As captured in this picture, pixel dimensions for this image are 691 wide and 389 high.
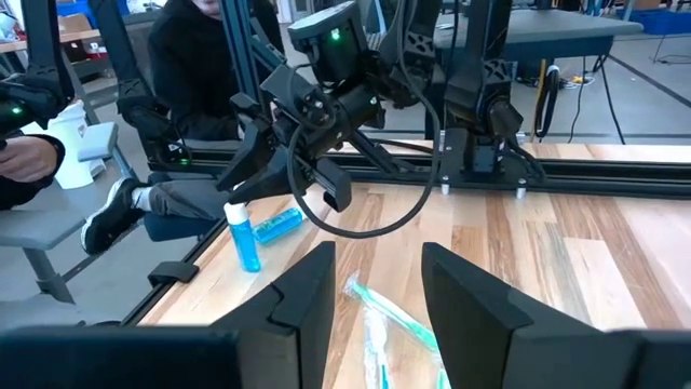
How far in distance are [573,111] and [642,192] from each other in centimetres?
294.3

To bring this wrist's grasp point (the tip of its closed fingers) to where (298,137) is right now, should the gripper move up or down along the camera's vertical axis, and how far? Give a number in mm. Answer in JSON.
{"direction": "up", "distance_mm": 75}

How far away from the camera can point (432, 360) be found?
309mm

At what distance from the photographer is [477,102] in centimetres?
45.6

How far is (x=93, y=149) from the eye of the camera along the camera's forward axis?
3.555 feet

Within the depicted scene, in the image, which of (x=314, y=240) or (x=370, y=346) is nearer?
(x=370, y=346)

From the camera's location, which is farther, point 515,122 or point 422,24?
point 515,122

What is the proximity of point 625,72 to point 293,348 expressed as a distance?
4.806 metres

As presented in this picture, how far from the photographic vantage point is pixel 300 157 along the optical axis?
0.351 metres

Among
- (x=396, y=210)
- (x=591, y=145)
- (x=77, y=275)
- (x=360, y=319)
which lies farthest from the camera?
(x=77, y=275)

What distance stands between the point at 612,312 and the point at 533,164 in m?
0.249

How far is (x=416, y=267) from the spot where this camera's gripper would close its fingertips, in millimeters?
317

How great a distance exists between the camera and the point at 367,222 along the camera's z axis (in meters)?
0.495

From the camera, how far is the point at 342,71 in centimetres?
37.1

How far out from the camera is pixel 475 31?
17.25 inches

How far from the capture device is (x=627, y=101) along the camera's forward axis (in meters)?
2.995

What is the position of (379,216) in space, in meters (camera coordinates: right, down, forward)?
(0.048, 0.031, 0.502)

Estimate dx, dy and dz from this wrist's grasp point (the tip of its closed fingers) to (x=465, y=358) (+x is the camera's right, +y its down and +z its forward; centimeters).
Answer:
(1.5, 1.6, -3.5)

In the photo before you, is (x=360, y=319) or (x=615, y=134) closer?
(x=360, y=319)

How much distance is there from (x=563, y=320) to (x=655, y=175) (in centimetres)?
60.0

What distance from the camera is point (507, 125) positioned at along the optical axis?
47.6cm

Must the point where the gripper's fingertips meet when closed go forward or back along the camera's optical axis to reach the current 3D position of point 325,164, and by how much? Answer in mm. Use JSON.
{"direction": "forward", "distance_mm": 242}

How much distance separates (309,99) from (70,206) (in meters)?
2.595

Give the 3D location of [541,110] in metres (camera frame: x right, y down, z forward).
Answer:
(0.726, -0.313, 1.289)

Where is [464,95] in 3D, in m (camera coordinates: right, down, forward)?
(0.159, -0.133, 0.467)

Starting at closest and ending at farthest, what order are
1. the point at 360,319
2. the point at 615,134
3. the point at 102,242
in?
the point at 360,319
the point at 102,242
the point at 615,134

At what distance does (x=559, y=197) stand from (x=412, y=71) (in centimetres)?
29.0
